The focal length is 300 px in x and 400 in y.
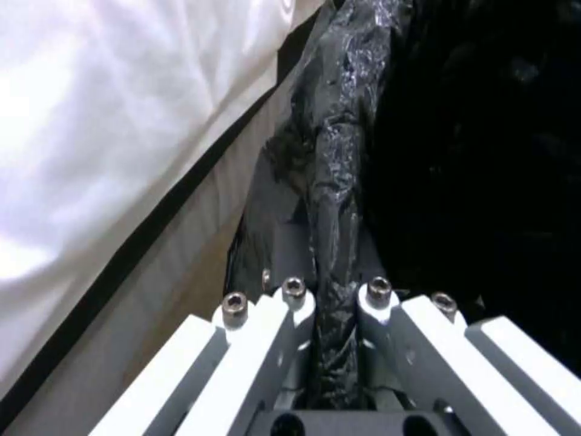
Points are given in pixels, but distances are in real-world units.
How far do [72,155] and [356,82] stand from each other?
166 mm

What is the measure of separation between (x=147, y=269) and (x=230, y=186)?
0.216 m

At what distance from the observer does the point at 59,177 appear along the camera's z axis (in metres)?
0.168

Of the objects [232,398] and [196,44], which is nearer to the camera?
[232,398]

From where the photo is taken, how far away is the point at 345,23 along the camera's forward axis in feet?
0.407

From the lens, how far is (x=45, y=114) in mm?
158

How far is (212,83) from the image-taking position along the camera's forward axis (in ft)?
0.978

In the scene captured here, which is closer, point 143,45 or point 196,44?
point 143,45

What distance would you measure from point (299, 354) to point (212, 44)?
0.858 ft

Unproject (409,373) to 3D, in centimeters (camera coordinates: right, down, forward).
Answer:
(3.2, 3.2, 7.9)

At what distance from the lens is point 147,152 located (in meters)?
0.221

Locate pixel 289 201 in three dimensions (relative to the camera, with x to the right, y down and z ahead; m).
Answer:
(0.000, -0.005, 0.129)

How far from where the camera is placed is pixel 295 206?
0.125 metres

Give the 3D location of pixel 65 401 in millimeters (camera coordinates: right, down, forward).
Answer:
(-248, 153, 319)

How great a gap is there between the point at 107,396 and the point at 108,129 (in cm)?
30.1

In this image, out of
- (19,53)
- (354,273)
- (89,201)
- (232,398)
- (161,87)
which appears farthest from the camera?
(161,87)

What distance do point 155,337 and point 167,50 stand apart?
339 mm

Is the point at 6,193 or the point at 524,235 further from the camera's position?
the point at 524,235

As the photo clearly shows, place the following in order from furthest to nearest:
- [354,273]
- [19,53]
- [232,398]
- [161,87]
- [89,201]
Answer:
[161,87], [89,201], [19,53], [354,273], [232,398]

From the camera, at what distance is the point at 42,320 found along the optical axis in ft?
0.581

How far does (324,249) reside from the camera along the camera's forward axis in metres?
0.096

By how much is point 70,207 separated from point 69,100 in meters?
0.047

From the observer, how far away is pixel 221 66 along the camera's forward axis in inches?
12.09
